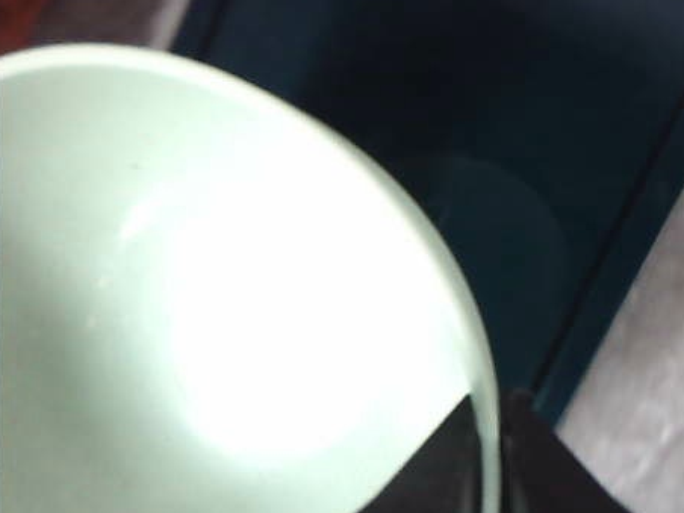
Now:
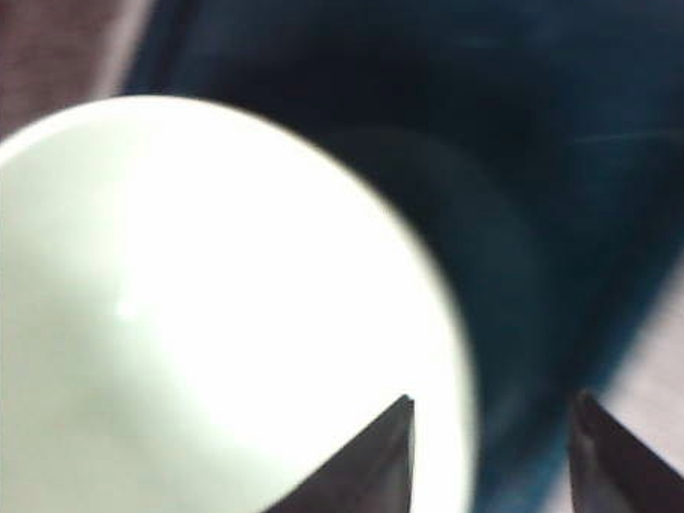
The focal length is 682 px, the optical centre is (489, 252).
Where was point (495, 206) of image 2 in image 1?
[497, 175]
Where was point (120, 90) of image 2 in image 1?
hidden
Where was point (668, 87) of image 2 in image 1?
[650, 70]
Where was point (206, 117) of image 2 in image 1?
moved
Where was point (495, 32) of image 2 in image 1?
[500, 22]
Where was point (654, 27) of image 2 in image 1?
[638, 19]
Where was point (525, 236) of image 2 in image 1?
[524, 202]
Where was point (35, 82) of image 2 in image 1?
hidden
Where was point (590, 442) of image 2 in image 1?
on the gripper
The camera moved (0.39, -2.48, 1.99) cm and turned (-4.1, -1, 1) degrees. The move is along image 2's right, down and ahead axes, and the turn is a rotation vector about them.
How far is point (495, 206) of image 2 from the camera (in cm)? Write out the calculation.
Match in image 1: (497, 175)
Lens distortion: small
Without the rotation = (497, 175) rotated by (4.1, 1, -1) degrees = (507, 125)
Shift in y = 125 − 206 = -81 px
Pixels from centre = 125 − 252 = -127 px
Depth = (focal length × move down − pixels from centre × move ahead) / shift = (682 × (-2.48) − (-127) × 1.99) / (-81) = (-1691.36 − (-252.73)) / (-81) = -1438.63 / (-81) = 17.8 cm
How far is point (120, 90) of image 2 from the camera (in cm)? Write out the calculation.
Match in image 1: hidden, so can't triangulate
Estimated depth ≈ 19.6 cm
